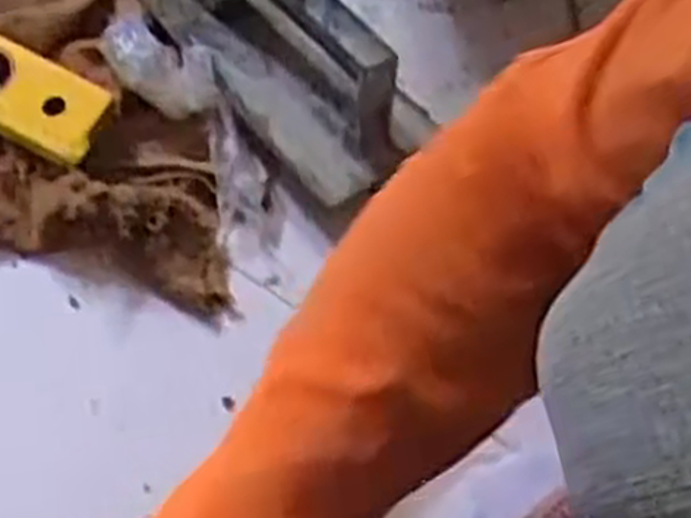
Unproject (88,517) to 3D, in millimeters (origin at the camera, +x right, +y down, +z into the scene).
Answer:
(-128, 128, 551)

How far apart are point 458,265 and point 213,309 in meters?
0.25

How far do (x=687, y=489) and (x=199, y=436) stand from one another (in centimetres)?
39.3

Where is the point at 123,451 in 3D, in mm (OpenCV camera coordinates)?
(-114, 98, 566)

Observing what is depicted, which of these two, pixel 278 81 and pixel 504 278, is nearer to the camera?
pixel 504 278

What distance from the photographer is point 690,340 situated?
21.4 centimetres

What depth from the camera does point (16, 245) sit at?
60.0 cm

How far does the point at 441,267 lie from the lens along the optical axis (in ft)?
1.27

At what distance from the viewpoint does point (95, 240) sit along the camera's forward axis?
59.1cm

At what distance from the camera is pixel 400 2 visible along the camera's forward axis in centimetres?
72.8

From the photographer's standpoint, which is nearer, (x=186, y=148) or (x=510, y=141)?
(x=510, y=141)

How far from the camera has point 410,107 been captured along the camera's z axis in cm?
67.7

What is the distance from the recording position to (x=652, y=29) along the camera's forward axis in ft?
1.14

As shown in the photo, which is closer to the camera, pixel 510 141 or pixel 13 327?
pixel 510 141

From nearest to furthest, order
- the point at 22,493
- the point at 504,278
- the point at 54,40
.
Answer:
the point at 504,278
the point at 22,493
the point at 54,40

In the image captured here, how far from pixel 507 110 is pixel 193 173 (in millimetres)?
266

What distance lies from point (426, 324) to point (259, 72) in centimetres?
31.7

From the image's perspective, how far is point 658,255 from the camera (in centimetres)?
22.4

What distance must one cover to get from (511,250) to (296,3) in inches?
11.76

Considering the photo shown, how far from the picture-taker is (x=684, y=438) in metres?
0.21

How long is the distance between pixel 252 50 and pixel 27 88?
0.455ft

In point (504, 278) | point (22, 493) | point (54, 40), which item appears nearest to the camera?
point (504, 278)

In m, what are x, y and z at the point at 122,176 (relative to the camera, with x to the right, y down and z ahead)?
(-0.125, -0.046, 0.611)
